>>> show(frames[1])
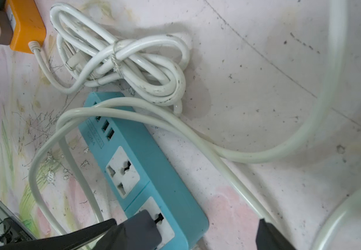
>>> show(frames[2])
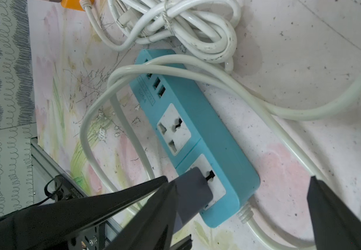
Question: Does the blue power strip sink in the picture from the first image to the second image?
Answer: no

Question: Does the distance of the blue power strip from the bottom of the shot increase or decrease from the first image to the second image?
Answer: increase

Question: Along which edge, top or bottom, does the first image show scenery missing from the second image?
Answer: top

